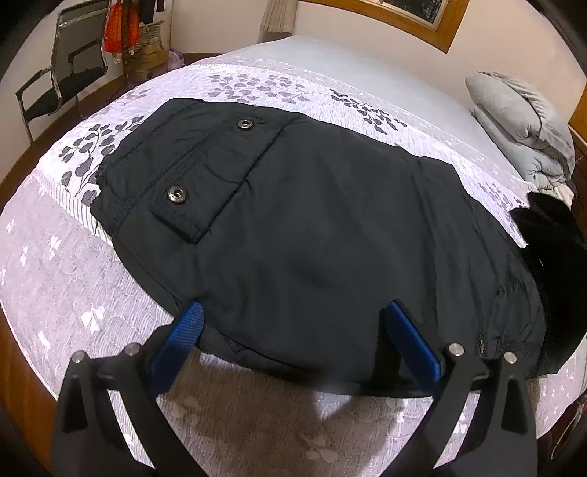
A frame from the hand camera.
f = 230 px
Compute the norm of the vector from the buttoned pocket at pixel <206, 173> to the black pants at pixel <312, 228>. 74 mm
Please estimate how far point <290, 262> lies from point <141, 284>. 92 mm
Based on this photo, what's the distance between point <369, 355> and point <292, 372>? 41 mm
Is point <292, 372> located more distant from the camera compared to the buttoned pocket at pixel <206, 173>? Answer yes or no. No
depth from camera for point <275, 260> 117 mm
From this vantage point, how far off is the black pants at pixel <312, 228>? 125 mm
Compute the depth of point <341, 252> in camera coordinates. 125 mm
